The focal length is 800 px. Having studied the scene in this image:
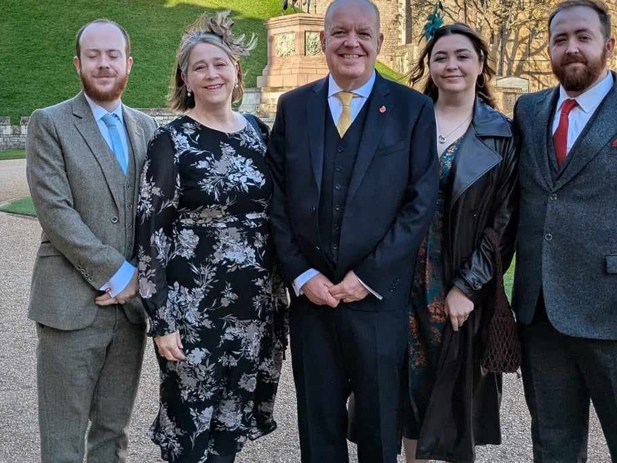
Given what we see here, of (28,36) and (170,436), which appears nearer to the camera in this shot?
(170,436)

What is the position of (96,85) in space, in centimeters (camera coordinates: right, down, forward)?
(-82, -56, 304)

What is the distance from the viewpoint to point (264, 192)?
3.01 m

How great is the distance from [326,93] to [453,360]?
3.78ft

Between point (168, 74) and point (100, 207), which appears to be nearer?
point (100, 207)

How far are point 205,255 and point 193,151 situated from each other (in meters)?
0.39

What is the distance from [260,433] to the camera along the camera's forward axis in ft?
10.7

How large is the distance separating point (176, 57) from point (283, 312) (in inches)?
43.5

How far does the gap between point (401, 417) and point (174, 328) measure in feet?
3.23

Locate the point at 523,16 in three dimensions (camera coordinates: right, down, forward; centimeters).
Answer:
(1109, -1110, 4057)

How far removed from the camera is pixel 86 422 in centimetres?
321

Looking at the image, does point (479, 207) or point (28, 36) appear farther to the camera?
point (28, 36)

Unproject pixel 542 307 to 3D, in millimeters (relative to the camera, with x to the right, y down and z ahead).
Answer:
(913, 293, 3167)

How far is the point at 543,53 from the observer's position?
48635 millimetres

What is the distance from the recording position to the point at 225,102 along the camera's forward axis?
119 inches

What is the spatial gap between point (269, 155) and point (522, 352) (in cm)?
131

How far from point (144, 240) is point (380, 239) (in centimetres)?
88

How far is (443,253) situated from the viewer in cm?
317

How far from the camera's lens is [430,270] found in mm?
3167

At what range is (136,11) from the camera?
3386cm

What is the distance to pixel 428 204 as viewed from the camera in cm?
295
